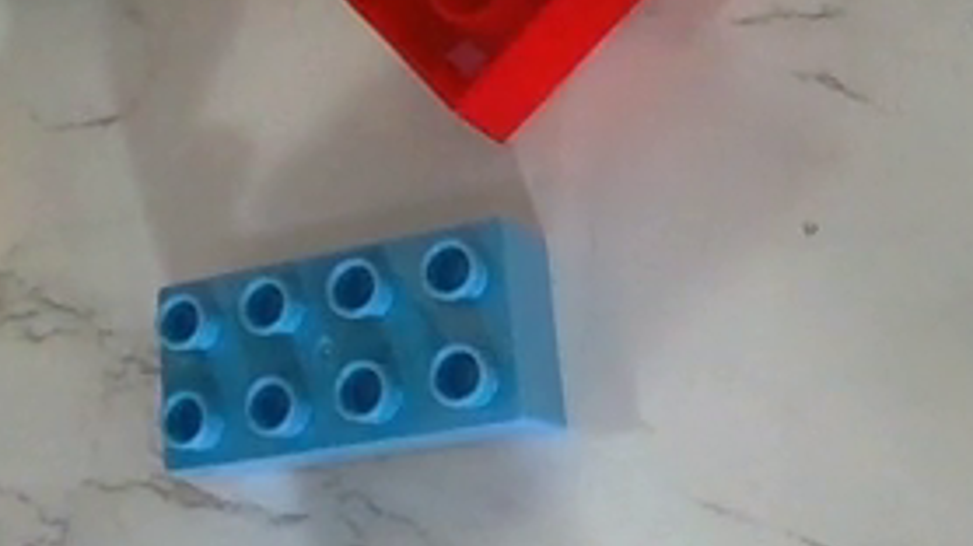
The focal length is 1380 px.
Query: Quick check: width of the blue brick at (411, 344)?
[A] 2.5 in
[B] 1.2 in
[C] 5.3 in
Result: B
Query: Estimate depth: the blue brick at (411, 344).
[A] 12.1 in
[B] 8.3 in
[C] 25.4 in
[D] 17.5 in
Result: B
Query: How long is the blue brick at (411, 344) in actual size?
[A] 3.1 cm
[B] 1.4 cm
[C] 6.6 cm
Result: C
